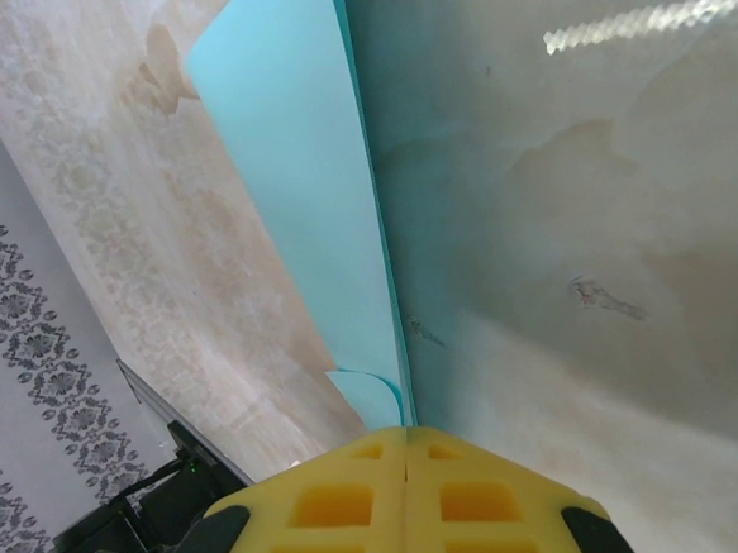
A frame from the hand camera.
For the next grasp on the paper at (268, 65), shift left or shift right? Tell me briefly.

Left, I think.

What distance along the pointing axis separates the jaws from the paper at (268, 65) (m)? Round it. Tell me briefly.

Approx. 0.06 meters.

